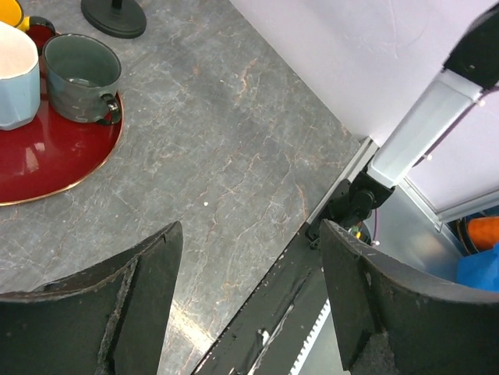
From the wrist camera, does the dark mug seen at <82, 66> show up left or right of the gripper? Format: JSON
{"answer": "left"}
